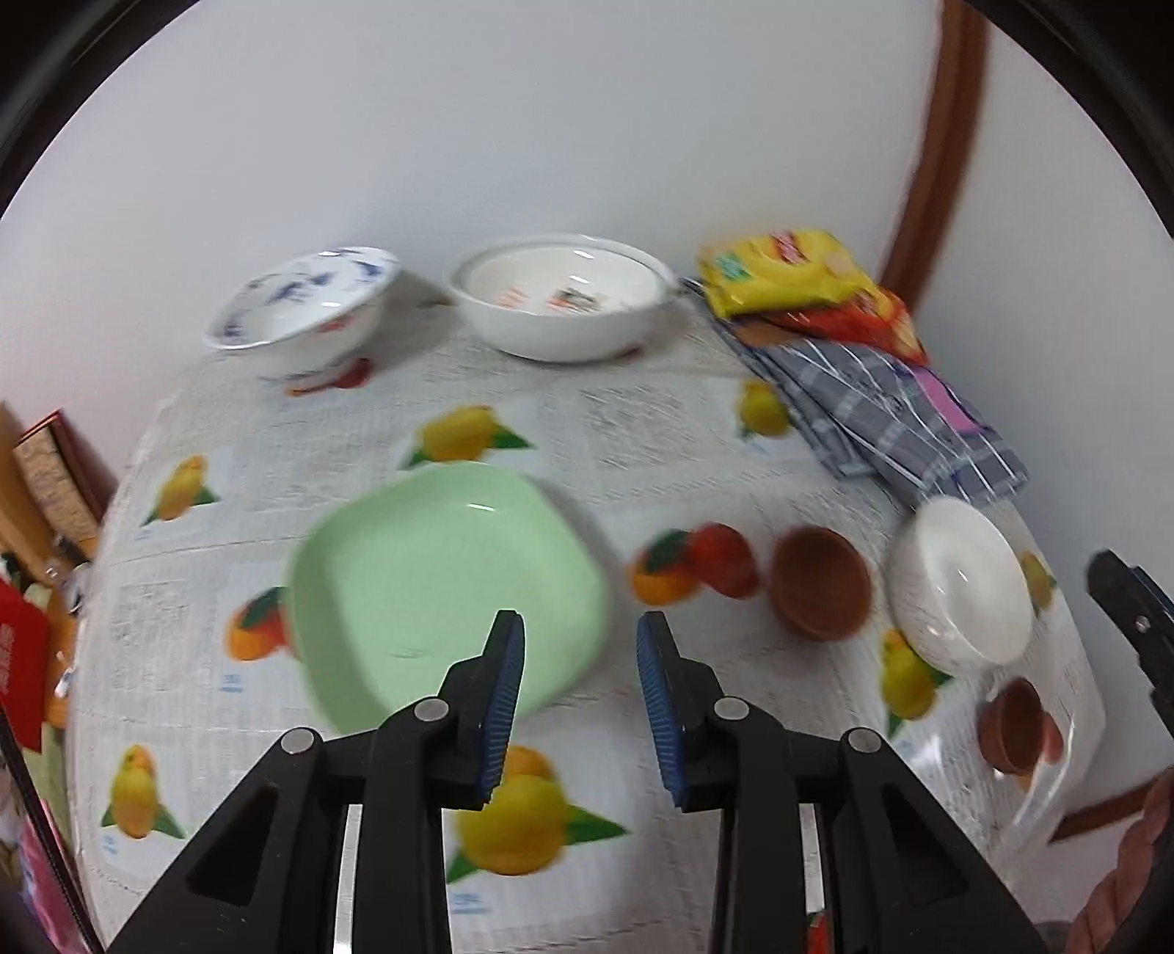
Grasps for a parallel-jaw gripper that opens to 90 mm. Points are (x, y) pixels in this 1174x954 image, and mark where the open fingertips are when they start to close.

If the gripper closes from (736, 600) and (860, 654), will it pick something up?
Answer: Yes

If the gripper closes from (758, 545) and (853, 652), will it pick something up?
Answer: Yes

